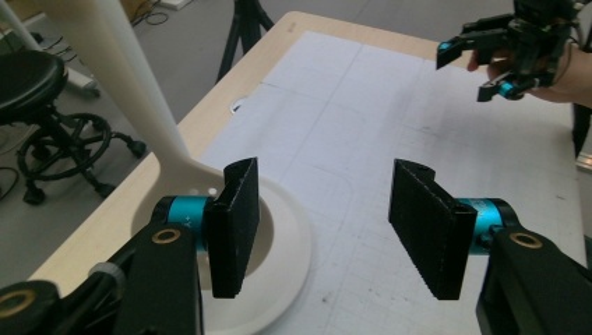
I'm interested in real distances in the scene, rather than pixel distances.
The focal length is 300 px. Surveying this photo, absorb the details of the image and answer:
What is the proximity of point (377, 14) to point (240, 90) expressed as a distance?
5.119 ft

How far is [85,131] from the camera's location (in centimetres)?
129.3

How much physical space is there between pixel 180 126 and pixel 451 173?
1.396 feet

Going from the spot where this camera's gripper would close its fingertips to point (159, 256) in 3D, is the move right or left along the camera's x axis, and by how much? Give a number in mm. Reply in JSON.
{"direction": "left", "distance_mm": 37}

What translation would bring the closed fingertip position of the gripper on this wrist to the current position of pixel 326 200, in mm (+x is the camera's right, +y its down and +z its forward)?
(30, 36, 291)

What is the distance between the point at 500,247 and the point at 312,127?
42.6 cm

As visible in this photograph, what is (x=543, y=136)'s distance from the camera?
1.527ft

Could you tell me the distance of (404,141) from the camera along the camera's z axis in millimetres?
463

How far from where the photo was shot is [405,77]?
0.554 m

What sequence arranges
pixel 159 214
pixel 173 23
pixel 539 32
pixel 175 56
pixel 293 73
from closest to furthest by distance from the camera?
pixel 159 214 < pixel 539 32 < pixel 293 73 < pixel 175 56 < pixel 173 23

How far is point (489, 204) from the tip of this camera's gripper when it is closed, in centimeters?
5.4

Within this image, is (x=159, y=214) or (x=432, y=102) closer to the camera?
(x=159, y=214)

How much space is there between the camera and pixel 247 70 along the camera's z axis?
586 mm

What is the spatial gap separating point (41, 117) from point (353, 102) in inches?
39.43

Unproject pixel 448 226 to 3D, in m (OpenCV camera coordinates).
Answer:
(0.037, 0.014, 0.072)

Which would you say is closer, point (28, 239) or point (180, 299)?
point (180, 299)

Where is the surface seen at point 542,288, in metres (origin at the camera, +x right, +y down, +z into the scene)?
(0.044, 0.022, 0.054)

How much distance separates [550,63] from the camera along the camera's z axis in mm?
329

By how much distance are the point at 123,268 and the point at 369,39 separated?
67.6 centimetres

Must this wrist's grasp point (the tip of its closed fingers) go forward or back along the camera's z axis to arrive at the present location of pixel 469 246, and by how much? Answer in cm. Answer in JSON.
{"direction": "back", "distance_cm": 4.0}

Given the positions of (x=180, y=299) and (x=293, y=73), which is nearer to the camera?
(x=180, y=299)

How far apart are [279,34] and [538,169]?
53.4 centimetres

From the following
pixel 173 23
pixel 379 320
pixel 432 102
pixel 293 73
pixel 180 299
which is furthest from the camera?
pixel 173 23

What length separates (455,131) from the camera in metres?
0.473

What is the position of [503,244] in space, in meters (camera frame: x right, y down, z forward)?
(0.044, 0.017, 0.064)

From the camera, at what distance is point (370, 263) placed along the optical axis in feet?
1.159

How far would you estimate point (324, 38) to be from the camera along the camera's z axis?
630mm
